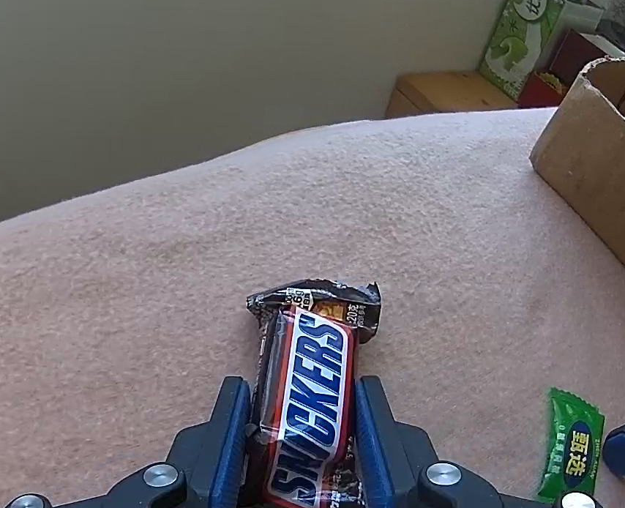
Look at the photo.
green package position in the image - (x=527, y=15)
pixel (x=135, y=489) distance from lens - 70 mm
sensor-to-pixel (x=34, y=276) distance - 134 mm
pink blanket in frame - yes
